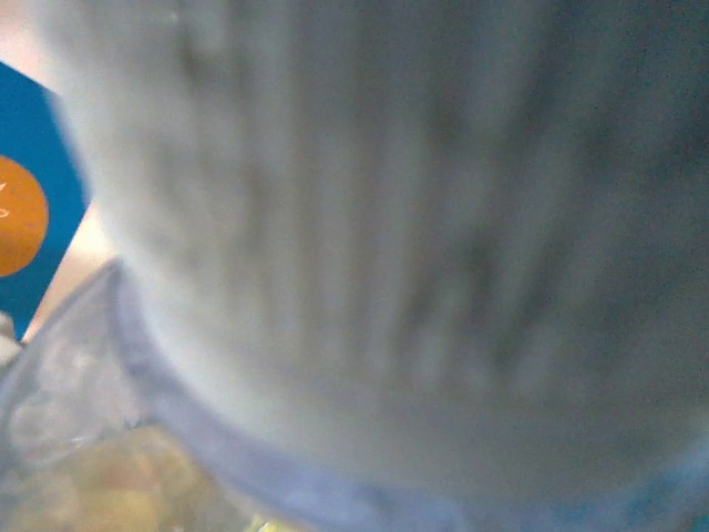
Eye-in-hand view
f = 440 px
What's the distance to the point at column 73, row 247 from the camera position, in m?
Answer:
0.62 metres
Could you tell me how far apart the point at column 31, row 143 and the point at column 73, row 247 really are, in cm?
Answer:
15 centimetres
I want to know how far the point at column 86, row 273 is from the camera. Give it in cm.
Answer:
63 centimetres
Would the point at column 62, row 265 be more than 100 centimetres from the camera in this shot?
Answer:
no
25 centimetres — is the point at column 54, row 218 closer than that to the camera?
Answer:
no
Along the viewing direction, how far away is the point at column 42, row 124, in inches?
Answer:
22 inches
